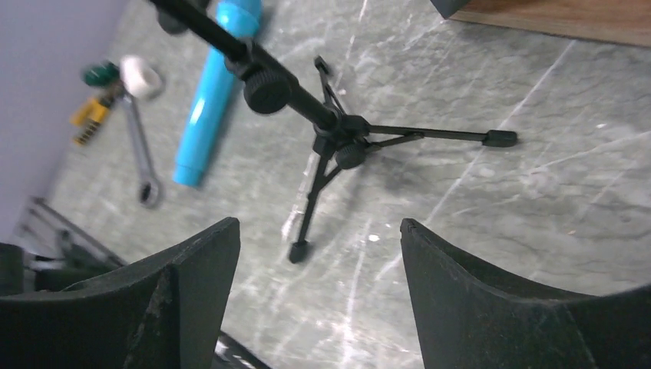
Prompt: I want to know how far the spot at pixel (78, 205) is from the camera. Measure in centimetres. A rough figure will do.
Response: approximately 51 centimetres

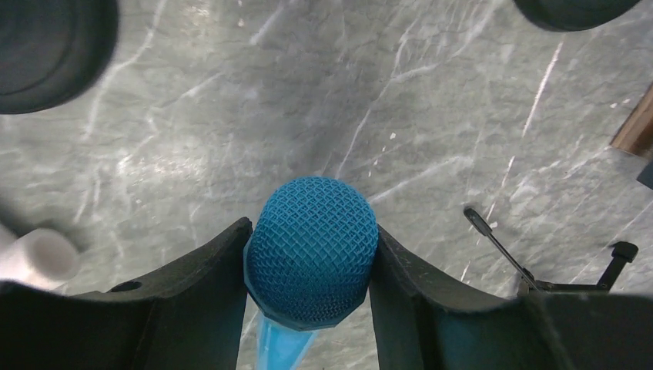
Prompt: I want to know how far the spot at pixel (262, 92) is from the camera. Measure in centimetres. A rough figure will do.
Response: approximately 19 centimetres

